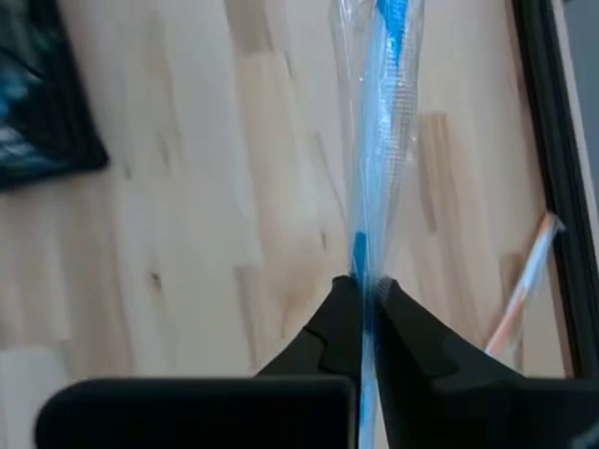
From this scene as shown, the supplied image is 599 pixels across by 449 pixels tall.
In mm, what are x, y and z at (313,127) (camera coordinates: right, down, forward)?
(11, -70, 295)

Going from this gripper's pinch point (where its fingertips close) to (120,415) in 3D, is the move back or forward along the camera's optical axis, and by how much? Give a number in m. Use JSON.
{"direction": "back", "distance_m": 0.071}

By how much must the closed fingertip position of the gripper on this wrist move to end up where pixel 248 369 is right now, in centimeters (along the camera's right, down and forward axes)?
(-5.3, 8.2, 17.5)

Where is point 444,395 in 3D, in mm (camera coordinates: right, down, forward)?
(19, 23, 52)

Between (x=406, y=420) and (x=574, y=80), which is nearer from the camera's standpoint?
(x=406, y=420)

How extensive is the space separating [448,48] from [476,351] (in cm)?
30.3

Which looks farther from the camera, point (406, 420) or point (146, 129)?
point (146, 129)

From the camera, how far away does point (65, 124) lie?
0.830ft

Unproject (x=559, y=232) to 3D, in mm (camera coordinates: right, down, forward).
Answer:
(202, 6, 299)

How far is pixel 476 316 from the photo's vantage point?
300mm

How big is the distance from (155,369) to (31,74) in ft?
0.635

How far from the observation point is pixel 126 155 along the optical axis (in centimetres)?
28.2

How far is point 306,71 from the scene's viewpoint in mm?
296

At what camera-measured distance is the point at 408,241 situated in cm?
29.7

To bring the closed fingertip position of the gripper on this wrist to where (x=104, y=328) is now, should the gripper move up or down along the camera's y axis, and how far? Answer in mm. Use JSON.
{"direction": "down", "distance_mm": 50}

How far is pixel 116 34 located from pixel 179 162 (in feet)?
0.320

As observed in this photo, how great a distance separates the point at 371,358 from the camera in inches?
3.56

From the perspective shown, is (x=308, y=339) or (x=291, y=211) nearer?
(x=308, y=339)

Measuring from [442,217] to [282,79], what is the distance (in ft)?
0.514

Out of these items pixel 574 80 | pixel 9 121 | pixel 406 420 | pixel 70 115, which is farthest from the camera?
pixel 574 80

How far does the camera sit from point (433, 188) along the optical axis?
0.301 metres

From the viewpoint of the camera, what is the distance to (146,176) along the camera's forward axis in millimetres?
282

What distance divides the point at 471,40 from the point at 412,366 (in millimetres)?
319

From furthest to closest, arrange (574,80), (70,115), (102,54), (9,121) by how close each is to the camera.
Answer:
1. (574,80)
2. (102,54)
3. (70,115)
4. (9,121)

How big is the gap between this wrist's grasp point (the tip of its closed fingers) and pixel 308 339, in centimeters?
4.1

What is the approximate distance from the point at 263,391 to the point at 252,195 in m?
0.257

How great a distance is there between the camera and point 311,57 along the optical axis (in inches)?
11.69
